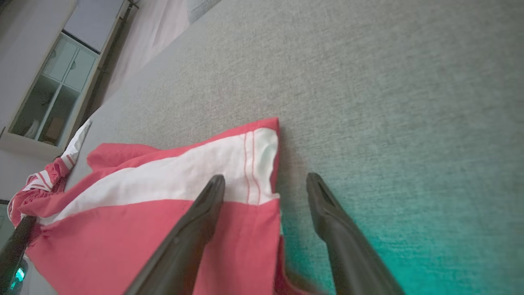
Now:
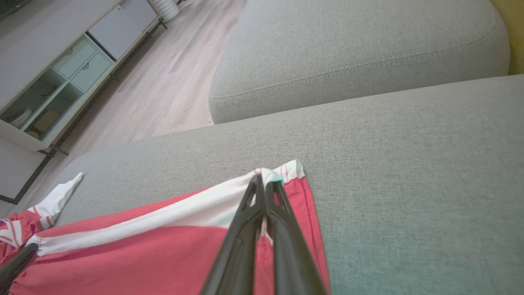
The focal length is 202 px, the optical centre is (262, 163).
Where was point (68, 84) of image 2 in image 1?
[63, 87]
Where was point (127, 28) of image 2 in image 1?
[99, 17]
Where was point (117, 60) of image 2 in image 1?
[100, 52]
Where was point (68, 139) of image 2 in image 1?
hidden
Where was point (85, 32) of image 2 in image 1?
[61, 30]
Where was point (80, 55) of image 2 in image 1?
[64, 56]
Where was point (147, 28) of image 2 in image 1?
[119, 12]
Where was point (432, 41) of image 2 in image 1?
out of view
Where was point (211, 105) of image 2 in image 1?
[192, 21]
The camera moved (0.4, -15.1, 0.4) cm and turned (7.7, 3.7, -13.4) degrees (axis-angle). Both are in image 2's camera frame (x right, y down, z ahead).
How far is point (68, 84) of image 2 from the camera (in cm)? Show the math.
In image 1: (63, 87)
Lens distortion: too large to triangulate
Depth by eye ≈ 161.6 cm
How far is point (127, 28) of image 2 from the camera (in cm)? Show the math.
In image 1: (99, 17)
Lens distortion: too large to triangulate
Depth by eye ≈ 201.4 cm
